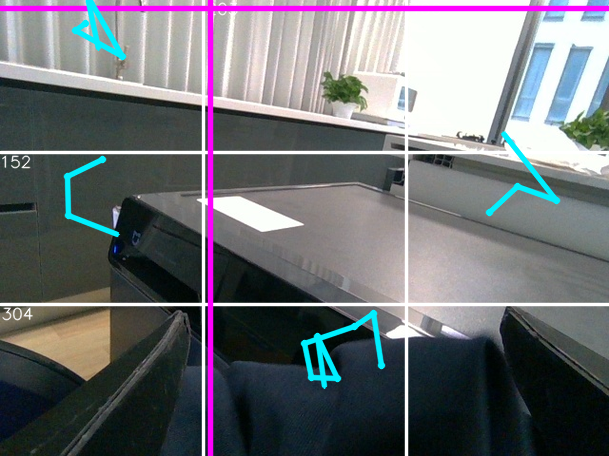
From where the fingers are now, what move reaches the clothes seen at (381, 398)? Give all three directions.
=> Right: 13mm / down: 23mm / back: 8mm
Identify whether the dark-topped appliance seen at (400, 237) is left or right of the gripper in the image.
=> Right
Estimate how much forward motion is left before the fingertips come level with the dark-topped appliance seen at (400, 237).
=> 369mm
